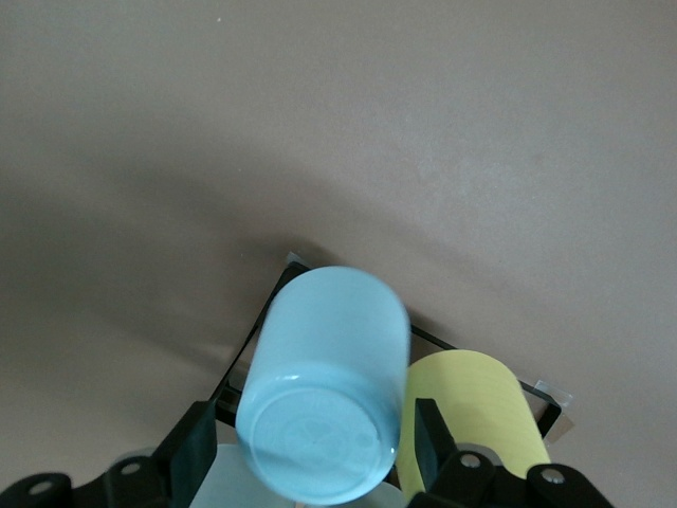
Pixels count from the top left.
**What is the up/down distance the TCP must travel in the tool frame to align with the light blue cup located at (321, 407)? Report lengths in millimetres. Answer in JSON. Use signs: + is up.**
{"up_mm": 11}

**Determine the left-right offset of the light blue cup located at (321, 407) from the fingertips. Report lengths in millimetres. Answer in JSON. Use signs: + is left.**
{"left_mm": -3}

